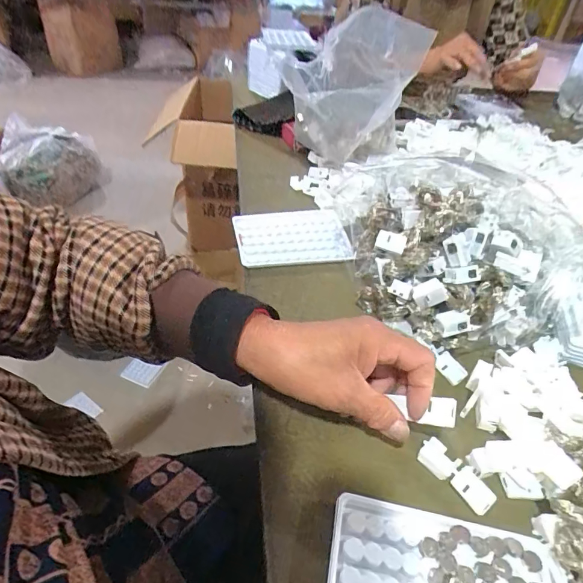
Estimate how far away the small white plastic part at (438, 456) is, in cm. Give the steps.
Endpoints: (422, 442), (456, 472)
Physical size ≈ 3.3 cm
Apparent size = √((456 - 422)² + (472 - 442)²) = 45 px
Focal length ≈ 420 px
Depth = focal length × physical size / apparent size = 420 × 3.3 / 45 = 30.8 cm
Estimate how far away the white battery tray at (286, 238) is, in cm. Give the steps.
Endpoints: (237, 242), (346, 234)
Physical size ≈ 12.9 cm
Apparent size = √((346 - 237)² + (242 - 234)²) = 109 px
Depth = focal length × physical size / apparent size = 420 × 12.9 / 109 = 49.7 cm
